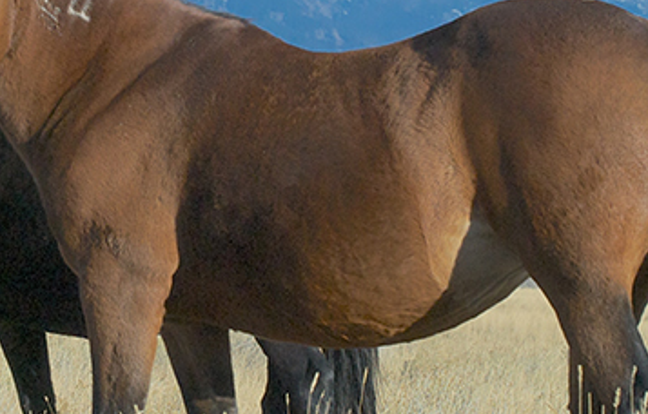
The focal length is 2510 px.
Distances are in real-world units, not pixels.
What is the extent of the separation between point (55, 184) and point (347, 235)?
1390 millimetres

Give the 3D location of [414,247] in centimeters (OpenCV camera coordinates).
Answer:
(30, 13, 835)

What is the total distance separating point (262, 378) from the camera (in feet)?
71.9

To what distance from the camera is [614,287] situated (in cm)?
814

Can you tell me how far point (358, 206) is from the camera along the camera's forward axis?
27.5 feet

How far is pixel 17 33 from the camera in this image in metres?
9.58

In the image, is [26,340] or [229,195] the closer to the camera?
[229,195]

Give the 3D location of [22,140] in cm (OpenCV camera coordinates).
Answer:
(-118, -26, 978)

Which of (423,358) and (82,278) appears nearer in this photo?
(82,278)

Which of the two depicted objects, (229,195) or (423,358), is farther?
(423,358)

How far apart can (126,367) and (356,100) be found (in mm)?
1277

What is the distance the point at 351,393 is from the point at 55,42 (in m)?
3.63

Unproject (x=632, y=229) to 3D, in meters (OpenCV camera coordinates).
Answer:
(1.00, 0.07, 8.21)

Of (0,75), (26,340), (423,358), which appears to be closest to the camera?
(0,75)

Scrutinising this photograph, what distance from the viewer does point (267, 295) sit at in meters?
8.83

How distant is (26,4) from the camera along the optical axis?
31.4 ft

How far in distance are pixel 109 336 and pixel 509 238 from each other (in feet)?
5.02

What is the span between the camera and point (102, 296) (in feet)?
29.3

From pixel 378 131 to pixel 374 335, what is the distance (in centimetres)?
80

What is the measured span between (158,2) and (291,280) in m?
1.83

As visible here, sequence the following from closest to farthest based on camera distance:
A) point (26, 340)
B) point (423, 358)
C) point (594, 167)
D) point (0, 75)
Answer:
point (594, 167), point (0, 75), point (26, 340), point (423, 358)

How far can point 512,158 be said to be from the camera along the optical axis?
26.9 feet

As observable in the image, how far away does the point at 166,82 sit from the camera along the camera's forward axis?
938cm
